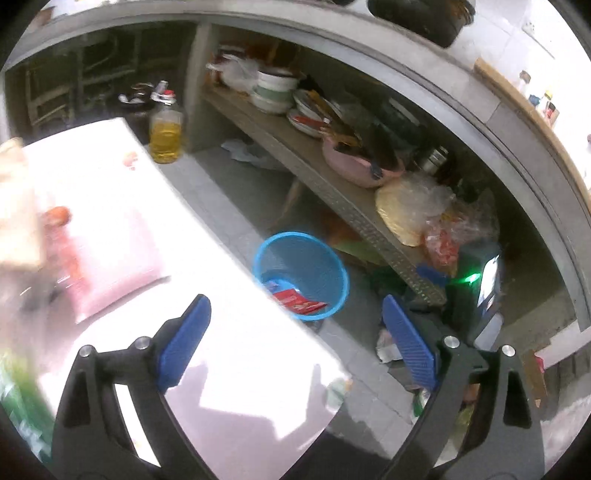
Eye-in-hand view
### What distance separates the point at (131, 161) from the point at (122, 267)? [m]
0.199 m

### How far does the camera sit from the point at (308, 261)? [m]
0.699 m

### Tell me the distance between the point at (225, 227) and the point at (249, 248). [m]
0.128 m

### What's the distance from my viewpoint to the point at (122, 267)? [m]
0.153 m

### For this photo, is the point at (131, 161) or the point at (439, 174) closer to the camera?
The point at (131, 161)

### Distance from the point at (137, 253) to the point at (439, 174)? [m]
0.870 m

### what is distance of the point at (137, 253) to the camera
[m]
0.167 m

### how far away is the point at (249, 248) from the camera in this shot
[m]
0.819 m

